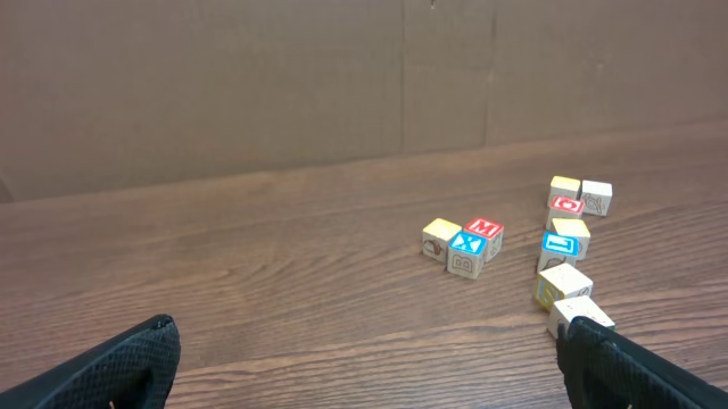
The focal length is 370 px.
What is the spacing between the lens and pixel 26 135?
1.780ft

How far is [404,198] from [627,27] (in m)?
0.47

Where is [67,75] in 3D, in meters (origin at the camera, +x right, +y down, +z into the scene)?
(-0.420, -0.183, 0.515)

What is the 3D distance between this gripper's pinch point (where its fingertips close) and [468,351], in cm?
22.2

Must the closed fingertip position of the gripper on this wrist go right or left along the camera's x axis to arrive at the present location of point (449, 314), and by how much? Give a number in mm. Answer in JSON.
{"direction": "right", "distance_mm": 74}

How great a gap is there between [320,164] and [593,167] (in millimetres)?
423

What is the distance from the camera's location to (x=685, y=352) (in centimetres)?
27.3

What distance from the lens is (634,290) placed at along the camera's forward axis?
33.0 centimetres

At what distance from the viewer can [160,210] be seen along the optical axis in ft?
1.70

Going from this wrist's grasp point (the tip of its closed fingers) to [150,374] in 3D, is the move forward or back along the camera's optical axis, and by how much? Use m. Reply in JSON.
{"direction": "back", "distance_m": 0.021}

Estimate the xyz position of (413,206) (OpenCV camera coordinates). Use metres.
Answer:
(0.062, 0.001, 0.485)

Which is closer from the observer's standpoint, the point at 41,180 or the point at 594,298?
the point at 594,298

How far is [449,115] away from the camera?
2.025 feet

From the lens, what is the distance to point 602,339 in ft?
0.24

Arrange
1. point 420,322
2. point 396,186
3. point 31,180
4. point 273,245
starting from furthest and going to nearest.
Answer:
point 31,180 > point 396,186 > point 273,245 > point 420,322

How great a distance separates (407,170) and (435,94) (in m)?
0.14

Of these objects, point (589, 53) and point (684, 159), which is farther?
point (589, 53)

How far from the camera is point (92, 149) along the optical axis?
1.853 ft

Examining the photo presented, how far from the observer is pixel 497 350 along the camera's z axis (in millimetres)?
286

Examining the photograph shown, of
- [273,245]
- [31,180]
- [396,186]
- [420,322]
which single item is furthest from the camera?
[31,180]

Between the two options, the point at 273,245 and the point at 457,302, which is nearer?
the point at 457,302

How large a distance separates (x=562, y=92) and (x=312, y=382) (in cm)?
60.9

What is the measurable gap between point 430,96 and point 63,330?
548mm

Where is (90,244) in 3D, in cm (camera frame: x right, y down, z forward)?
(-34.1, 4.9, 45.3)

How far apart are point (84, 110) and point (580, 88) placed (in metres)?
0.79

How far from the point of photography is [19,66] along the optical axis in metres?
0.50

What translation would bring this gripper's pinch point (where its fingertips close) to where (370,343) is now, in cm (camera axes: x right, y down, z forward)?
(0.4, 7.8, 20.3)
